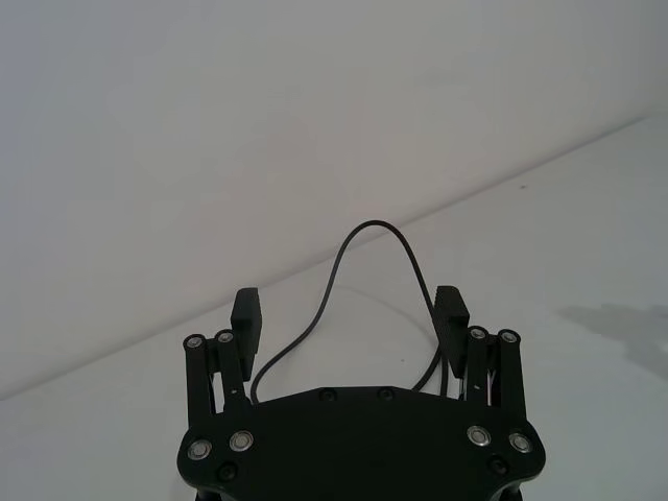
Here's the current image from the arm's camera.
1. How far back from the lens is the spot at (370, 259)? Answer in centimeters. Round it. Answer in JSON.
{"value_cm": 45}
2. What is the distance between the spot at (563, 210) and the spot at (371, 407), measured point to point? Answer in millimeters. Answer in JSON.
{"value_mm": 472}
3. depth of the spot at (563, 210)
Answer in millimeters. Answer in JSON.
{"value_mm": 492}
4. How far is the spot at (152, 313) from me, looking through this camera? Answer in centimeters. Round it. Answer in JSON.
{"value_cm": 39}
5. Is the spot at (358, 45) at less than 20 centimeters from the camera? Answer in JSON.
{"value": false}
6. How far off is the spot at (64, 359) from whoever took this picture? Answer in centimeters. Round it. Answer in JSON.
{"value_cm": 36}
